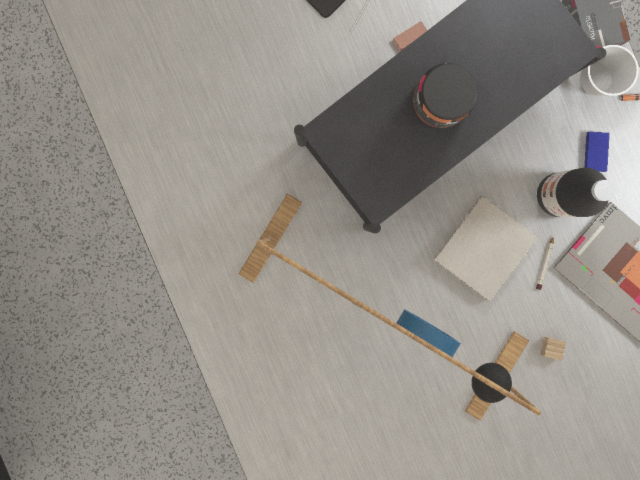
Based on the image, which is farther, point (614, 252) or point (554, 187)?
point (614, 252)

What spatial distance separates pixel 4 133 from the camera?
2.68 m

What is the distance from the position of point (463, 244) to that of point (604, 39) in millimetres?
405

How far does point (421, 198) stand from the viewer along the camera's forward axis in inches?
73.60

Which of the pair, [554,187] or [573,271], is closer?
[554,187]

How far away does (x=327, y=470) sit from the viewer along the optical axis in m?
1.88

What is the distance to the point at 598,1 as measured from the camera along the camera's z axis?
70.32 inches

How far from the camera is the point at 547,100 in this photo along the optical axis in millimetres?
1866

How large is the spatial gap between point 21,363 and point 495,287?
134.8cm

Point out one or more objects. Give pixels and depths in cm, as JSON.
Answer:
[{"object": "block", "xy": [553, 348], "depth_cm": 184.3}]

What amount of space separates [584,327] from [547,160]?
29.2 cm

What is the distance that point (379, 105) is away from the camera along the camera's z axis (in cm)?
161.3

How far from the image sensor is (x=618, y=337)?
73.80 inches

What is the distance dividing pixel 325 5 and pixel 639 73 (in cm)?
54.5

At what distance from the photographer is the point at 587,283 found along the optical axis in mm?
1859

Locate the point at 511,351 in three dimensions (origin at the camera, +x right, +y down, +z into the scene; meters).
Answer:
(0.325, 0.189, 1.863)

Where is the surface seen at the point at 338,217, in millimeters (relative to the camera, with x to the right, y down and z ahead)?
(32, -38, 1870)
